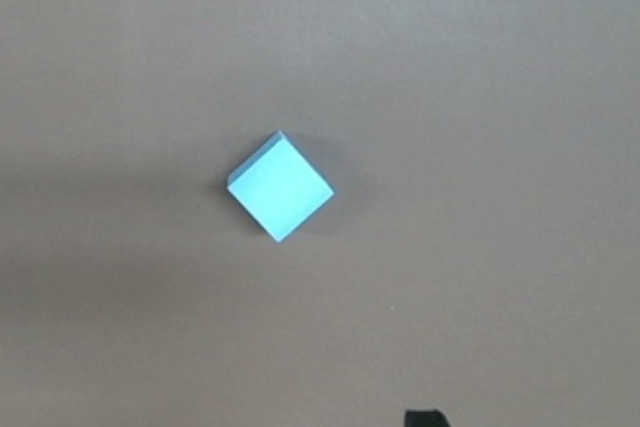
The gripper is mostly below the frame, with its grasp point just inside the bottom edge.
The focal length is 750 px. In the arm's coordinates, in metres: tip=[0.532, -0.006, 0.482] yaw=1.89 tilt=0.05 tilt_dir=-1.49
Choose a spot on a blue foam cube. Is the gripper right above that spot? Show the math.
Blue foam cube: at (278, 187)
Spot straight below the gripper: (240, 169)
Error right in the picture: about 0.030 m
Error up in the picture: about -0.013 m
Picture right, in the arm's axes = (cos(yaw), sin(yaw)) = (cos(1.89), sin(1.89)) = (-0.314, 0.949)
Picture up, in the arm's axes = (-sin(yaw), cos(yaw)) = (-0.949, -0.314)
Move = error right * picture right + error up * picture up = 0.030 * (-0.314, 0.949) + (-0.013) * (-0.949, -0.314) = (0.003, 0.033) m
Target = tip + move = (0.532, -0.006) + (0.003, 0.033) = (0.535, 0.027) m
Length of the move = sqrt(0.003^2 + 0.033^2) = 0.033 m
Lined up (within 0.02 m)? 0.033 >= 0.02, so no
